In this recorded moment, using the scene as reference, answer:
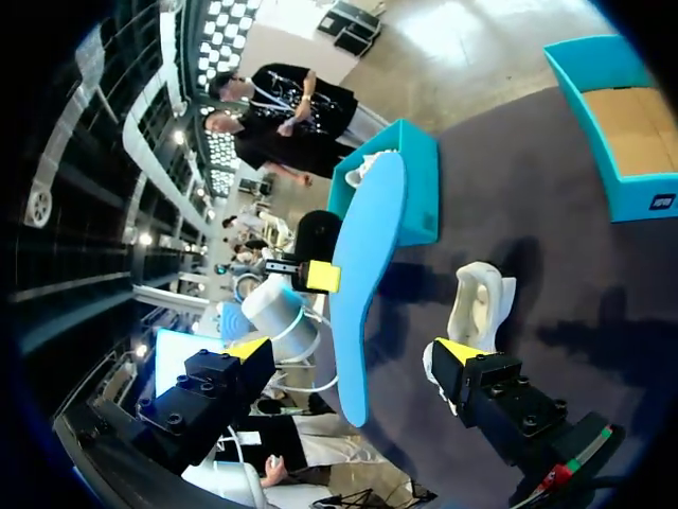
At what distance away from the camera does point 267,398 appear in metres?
3.196

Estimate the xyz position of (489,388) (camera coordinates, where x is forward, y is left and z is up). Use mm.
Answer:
(61, -50, -47)

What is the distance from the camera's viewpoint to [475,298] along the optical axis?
0.364 metres

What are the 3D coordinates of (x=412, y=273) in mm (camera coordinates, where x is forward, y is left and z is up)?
(565, -152, -32)

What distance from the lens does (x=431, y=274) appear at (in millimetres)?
511

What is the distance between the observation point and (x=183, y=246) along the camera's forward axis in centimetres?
564.2

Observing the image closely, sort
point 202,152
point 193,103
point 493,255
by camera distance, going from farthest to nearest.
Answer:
point 202,152 → point 193,103 → point 493,255

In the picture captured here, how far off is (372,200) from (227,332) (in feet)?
10.963

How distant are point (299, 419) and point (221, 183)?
7400 mm

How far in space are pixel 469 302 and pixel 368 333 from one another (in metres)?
0.389

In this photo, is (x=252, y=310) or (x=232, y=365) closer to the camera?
(x=232, y=365)

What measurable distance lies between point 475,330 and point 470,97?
1863mm

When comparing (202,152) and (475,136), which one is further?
(202,152)

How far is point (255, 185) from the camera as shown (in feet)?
21.051

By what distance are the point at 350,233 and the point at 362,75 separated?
475.0 cm

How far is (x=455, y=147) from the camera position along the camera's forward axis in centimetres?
48.9

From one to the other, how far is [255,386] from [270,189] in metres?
7.436

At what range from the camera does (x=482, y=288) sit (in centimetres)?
35.6

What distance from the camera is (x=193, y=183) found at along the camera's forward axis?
5614 millimetres

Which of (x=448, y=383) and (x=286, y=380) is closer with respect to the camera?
(x=448, y=383)

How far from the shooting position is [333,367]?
82.2 centimetres

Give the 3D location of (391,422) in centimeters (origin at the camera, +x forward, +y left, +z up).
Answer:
(49.9, -10.5, -45.2)

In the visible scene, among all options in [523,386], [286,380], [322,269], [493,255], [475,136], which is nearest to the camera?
[523,386]
